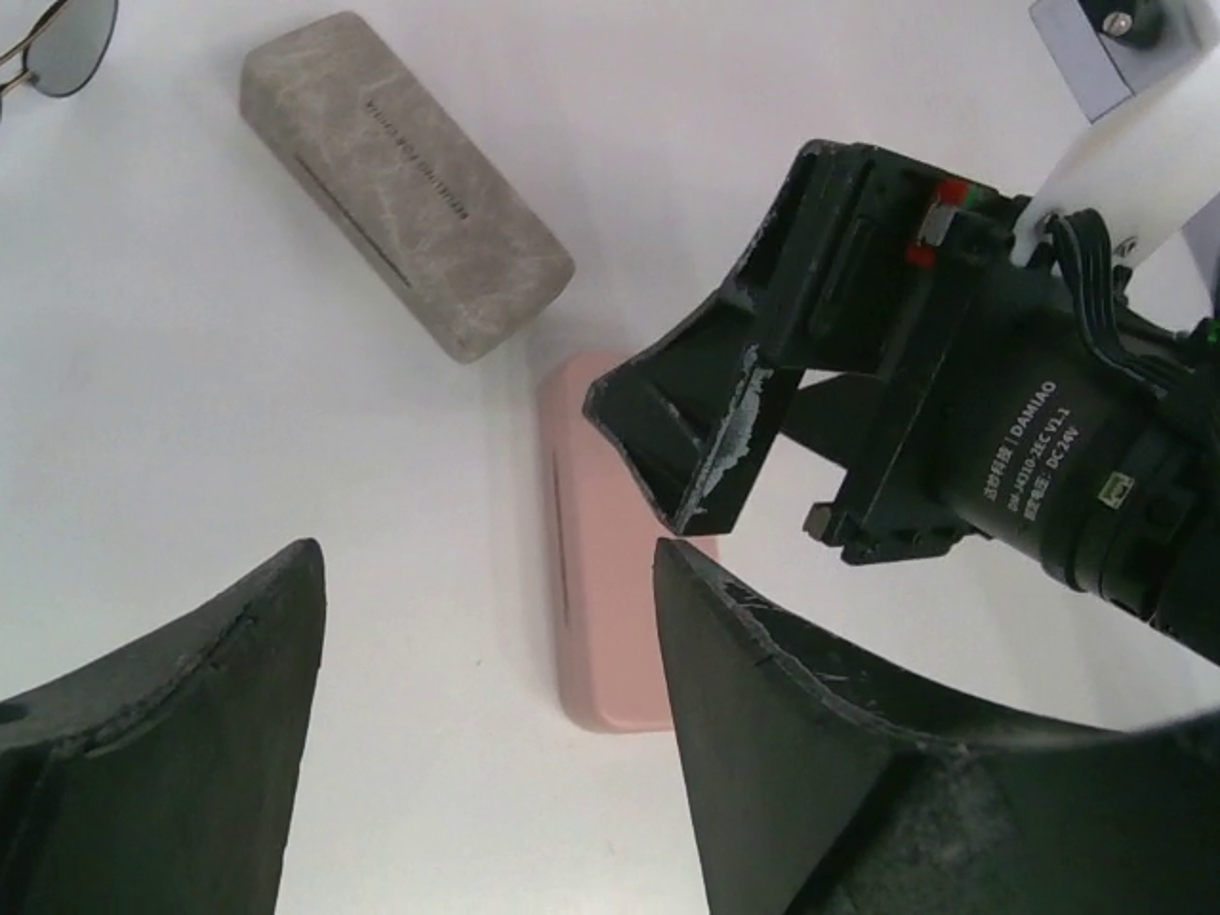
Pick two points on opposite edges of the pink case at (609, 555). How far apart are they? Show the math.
Real size: about 16.9 cm
Opposite edges: (595, 353), (622, 731)
Size in the image = sqrt((622 - 595)^2 + (731 - 353)^2) = 379 px
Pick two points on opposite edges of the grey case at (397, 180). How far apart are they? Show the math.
Real size: about 7.0 cm
Opposite edges: (343, 227), (459, 127)
Size in the image = sqrt((459 - 343)^2 + (227 - 127)^2) = 153 px
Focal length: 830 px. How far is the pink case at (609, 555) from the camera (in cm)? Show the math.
Depth = focal length * real size / size in the image = 830 * 16.9 / 379 = 37.0 cm
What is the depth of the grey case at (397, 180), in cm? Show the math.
Depth = focal length * real size / size in the image = 830 * 7.0 / 153 = 38.0 cm
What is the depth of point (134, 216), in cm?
33.6
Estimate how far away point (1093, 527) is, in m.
0.169
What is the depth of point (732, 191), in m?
0.469
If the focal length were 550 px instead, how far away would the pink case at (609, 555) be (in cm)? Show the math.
Depth = focal length * real size / size in the image = 550 * 16.9 / 379 = 24.5 cm
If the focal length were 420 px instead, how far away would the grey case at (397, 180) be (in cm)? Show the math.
Depth = focal length * real size / size in the image = 420 * 7.0 / 153 = 19.2 cm
